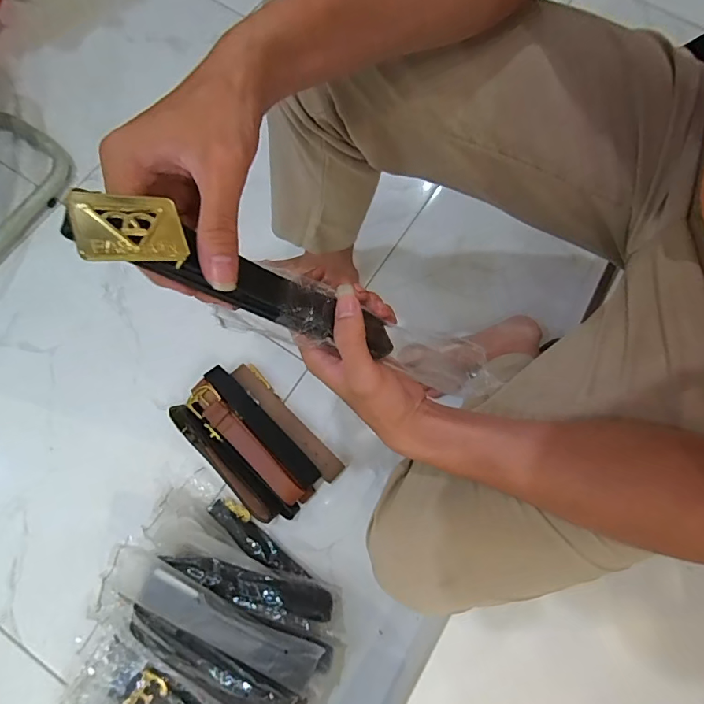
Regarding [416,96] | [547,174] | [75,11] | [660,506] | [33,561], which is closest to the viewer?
[660,506]

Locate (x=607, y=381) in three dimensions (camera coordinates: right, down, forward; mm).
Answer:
(220, 25, 382)

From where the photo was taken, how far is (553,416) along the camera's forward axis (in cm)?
38.6

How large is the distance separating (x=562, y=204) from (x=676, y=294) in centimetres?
13.3

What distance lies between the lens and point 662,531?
0.295m

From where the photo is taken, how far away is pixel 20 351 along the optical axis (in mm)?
801

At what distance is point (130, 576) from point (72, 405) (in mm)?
337

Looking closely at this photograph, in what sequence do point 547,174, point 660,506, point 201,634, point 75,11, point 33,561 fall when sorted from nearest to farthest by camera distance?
point 660,506 < point 547,174 < point 201,634 < point 33,561 < point 75,11

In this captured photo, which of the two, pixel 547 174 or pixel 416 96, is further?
pixel 547 174

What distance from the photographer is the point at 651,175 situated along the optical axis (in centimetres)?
40.0

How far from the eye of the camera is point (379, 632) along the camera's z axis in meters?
0.680

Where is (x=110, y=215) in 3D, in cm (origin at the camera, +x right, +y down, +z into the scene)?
(-11.7, -6.6, 21.5)

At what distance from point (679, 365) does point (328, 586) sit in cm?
56.9

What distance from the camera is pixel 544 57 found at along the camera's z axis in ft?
1.196

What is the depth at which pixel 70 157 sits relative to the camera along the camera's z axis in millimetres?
887

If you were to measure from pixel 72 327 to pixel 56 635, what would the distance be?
0.500 m

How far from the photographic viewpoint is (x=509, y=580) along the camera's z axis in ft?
1.208

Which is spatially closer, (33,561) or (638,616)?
(638,616)

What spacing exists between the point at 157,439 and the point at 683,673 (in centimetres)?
75.3

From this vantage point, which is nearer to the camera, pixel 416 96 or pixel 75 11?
pixel 416 96

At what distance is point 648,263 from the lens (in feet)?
1.329

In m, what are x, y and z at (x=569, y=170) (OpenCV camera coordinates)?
(0.199, -0.166, 0.406)

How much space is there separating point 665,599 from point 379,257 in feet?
2.155
